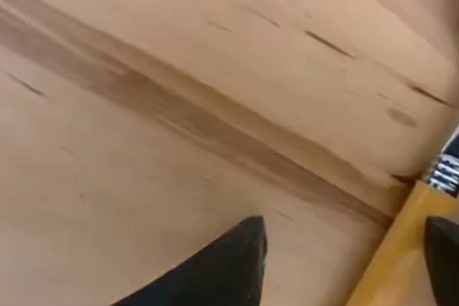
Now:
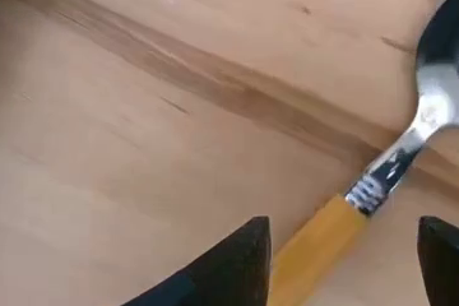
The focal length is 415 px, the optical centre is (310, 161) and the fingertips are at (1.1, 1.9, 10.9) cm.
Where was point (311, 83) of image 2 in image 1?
[212, 75]
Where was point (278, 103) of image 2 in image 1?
[168, 95]
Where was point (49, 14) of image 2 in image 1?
out of view
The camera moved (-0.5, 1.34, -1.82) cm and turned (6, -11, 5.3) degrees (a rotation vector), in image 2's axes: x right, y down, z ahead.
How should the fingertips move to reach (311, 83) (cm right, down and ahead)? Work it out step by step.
Same point in image 1: (212, 75)
Lens distortion: small
With the camera's turn undone = (212, 75) rotated by (-6, 11, -5.3) degrees = (289, 127)
Parallax in y = 127 - 83 = 44 px
Pixels from centre = 127 - 161 = -34 px
Depth = (focal length * move down - pixels from centre * move ahead) / parallax = (415 * 1.34 - (-34) * (-1.82)) / 44 = (556.1 - 61.88) / 44 = 494.22 / 44 = 11.2 cm
Right of the camera = (x - centre x) * depth / focal length = (311 - 310) * 11.2 / 415 = 0.0 cm
Down from the camera = (y - centre y) * depth / focal length = (83 - 161) * 11.2 / 415 = -2.1 cm
From the fingertips = (right, down, depth) - fingertips = (0.0, -2.1, 11.2) - (1.1, 1.9, 10.9) = (-1.1, -4.0, 0.3) cm
Between the fingers? no
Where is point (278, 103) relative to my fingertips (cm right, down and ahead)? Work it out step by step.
Same point in image 1: (168, 95)
Lens distortion: small
With the camera's turn undone = (168, 95) rotated by (-6, 11, -5.3) degrees = (250, 150)
Parallax in y = 150 - 103 = 47 px
Pixels from centre = 150 - 161 = -11 px
Depth = (focal length * move down - pixels from centre * move ahead) / parallax = (415 * 1.34 - (-11) * (-1.82)) / 47 = (556.1 - 20.02) / 47 = 536.08 / 47 = 11.4 cm
Right of the camera = (x - centre x) * depth / focal length = (278 - 310) * 11.4 / 415 = -0.9 cm
Down from the camera = (y - centre y) * depth / focal length = (103 - 161) * 11.4 / 415 = -1.6 cm
From the fingertips = (right, down, depth) - fingertips = (-0.9, -1.6, 11.4) - (1.1, 1.9, 10.9) = (-2.0, -3.5, 0.5) cm
Between the fingers? no
